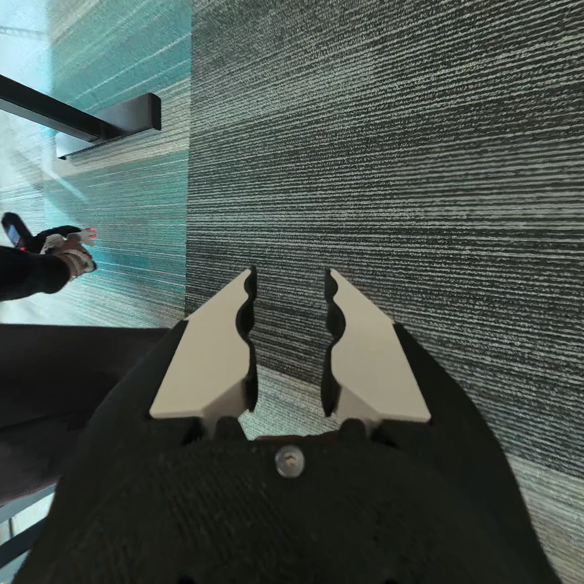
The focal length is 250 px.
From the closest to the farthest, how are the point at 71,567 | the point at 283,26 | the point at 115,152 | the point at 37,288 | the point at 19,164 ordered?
the point at 71,567 < the point at 283,26 < the point at 37,288 < the point at 115,152 < the point at 19,164

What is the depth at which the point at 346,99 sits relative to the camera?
15.05 inches

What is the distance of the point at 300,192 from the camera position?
436 mm

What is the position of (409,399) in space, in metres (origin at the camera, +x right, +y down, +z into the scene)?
(0.032, 0.029, 0.066)

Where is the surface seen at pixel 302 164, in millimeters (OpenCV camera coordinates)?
(18, -223, 430)

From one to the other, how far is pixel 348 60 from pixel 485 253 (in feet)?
1.152

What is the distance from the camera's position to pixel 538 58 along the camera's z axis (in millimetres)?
274

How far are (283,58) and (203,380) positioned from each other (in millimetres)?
566

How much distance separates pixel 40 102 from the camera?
59.3cm

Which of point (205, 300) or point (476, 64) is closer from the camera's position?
point (476, 64)

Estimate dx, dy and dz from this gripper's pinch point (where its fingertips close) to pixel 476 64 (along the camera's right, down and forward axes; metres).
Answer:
(0.227, -0.264, 0.148)

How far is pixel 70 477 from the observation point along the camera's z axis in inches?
1.99

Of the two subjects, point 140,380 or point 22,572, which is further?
point 140,380

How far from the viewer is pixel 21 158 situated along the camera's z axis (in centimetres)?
112.7

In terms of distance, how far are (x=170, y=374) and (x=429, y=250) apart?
1.192 feet

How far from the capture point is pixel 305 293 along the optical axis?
0.447 m

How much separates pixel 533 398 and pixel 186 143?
0.771 m

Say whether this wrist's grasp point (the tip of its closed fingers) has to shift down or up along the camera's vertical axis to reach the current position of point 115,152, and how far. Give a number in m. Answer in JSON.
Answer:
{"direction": "up", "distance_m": 0.399}

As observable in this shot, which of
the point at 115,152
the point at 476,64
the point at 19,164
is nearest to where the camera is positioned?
the point at 476,64

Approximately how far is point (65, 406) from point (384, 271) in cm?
61.1

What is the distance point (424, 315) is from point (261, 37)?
1.859ft

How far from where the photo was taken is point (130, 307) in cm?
75.3

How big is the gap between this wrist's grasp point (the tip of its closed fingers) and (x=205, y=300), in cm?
48.0

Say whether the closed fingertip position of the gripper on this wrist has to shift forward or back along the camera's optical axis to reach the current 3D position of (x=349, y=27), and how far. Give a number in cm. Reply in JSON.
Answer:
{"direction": "forward", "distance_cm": 21.8}

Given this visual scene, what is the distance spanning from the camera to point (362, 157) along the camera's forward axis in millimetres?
378

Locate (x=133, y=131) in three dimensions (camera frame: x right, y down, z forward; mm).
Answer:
(-406, -412, 630)

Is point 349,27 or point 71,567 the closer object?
point 71,567
